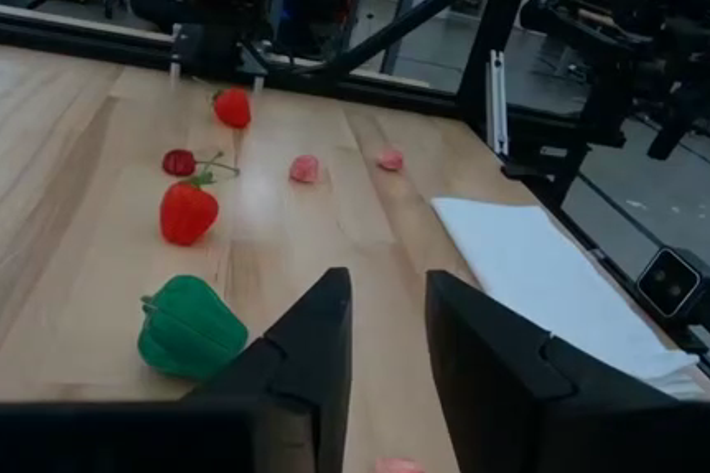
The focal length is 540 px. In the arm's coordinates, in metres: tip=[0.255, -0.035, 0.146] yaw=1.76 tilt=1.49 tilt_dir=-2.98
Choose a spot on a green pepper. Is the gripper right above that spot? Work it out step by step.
Green pepper: at (191, 323)
Where the gripper would land: below the image
Offset right in the image ≈ -0.057 m
Offset up in the image ≈ 0.121 m
Image right, in the arm's axes = (cos(yaw), sin(yaw)) = (cos(1.76), sin(1.76)) = (-0.188, 0.982)
Image up, in the arm's axes = (-sin(yaw), cos(yaw)) = (-0.982, -0.188)
Move = offset right × image right + offset up × image up = -0.057 × (-0.188, 0.982) + 0.121 × (-0.982, -0.188) = (-0.108, -0.079) m
Target = tip + move = (0.255, -0.035) + (-0.108, -0.079) = (0.147, -0.114) m
Distance to move = √((-0.108)² + (-0.079)²) = 0.134 m
Lined up (within 0.02 m)? 0.134 ≥ 0.02, so no
